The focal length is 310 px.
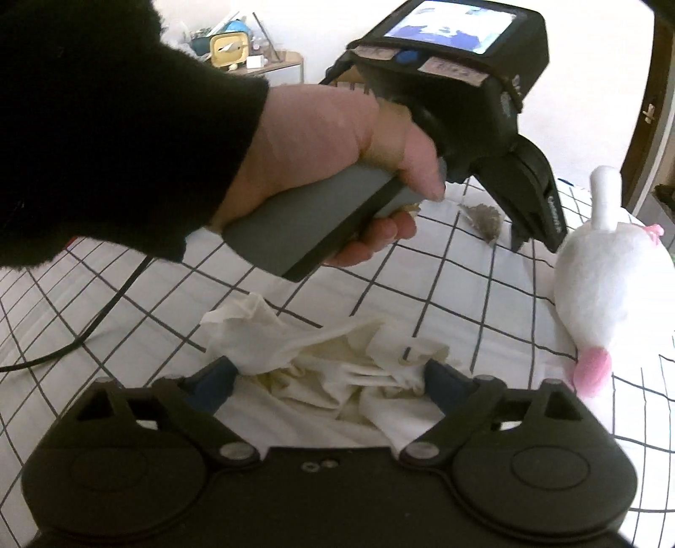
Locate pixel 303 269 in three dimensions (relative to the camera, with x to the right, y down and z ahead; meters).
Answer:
(-0.013, -0.009, 0.148)

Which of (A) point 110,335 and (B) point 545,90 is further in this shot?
(B) point 545,90

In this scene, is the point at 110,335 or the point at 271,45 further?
the point at 271,45

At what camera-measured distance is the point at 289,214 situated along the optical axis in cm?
13.2

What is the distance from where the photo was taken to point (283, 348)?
0.446ft

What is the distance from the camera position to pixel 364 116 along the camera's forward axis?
120 millimetres

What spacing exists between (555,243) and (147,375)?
0.883 feet

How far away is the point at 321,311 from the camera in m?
0.188

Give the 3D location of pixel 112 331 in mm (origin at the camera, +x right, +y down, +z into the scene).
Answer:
(-144, 29, 170)

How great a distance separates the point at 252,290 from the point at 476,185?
0.270m

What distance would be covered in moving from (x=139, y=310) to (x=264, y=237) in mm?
117

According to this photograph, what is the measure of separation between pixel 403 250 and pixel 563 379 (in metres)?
0.148

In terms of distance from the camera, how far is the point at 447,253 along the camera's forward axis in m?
0.230

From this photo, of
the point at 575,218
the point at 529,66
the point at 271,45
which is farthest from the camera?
the point at 271,45

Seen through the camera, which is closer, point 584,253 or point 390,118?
point 390,118

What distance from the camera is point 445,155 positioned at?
147 mm

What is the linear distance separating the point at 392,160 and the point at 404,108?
0.099 feet

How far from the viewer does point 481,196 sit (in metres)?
0.298

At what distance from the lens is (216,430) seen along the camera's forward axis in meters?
0.063

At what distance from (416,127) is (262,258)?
0.096m

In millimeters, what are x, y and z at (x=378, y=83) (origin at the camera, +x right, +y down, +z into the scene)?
(27, -115, 147)

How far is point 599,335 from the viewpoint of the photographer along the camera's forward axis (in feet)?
0.460

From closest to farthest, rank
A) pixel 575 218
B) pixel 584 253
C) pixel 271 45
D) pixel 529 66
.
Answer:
1. pixel 529 66
2. pixel 584 253
3. pixel 575 218
4. pixel 271 45
